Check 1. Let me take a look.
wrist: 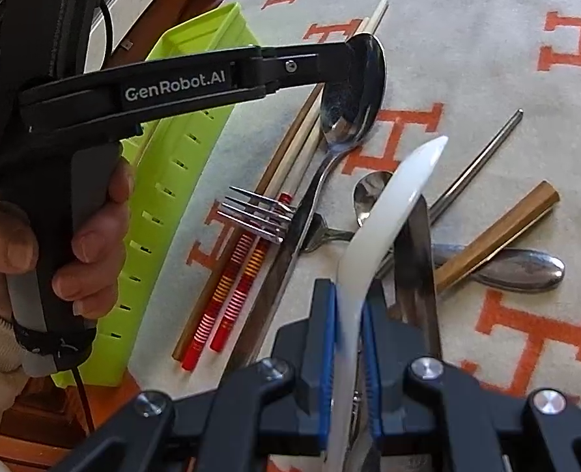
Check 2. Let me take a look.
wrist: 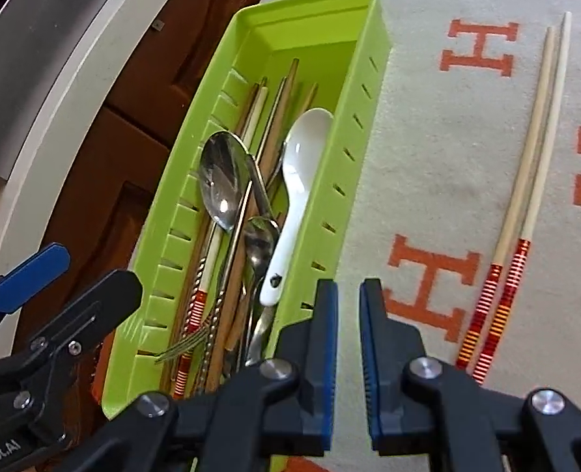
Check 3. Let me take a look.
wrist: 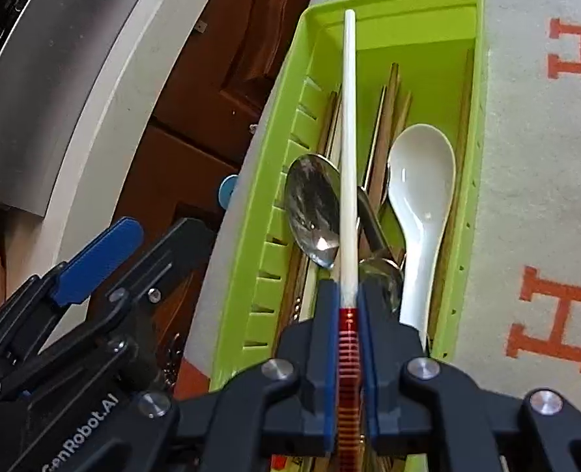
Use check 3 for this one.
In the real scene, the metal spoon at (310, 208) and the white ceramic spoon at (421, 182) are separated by 2.4 inches, point to point.
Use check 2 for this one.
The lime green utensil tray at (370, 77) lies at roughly 8.4 inches from the camera.
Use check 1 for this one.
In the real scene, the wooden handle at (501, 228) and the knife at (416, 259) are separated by 1.4 inches, point to point.
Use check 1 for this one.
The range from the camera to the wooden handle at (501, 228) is 5.1 inches.
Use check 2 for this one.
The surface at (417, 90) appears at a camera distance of 8.6 inches.
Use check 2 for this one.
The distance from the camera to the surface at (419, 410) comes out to 2.9 inches.
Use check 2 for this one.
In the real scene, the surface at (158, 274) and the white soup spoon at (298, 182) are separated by 4.2 inches, point to point.
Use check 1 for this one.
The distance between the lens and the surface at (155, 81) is 4.4 inches.
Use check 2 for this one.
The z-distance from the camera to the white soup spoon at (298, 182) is 9.1 inches.
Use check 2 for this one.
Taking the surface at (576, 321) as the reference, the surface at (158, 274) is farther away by 4.1 inches.
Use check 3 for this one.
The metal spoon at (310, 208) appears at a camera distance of 8.6 inches.
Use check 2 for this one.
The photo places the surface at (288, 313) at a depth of 6.9 inches.
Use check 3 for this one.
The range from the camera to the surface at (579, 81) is 6.3 inches.
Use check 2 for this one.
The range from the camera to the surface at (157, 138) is 15.3 inches.
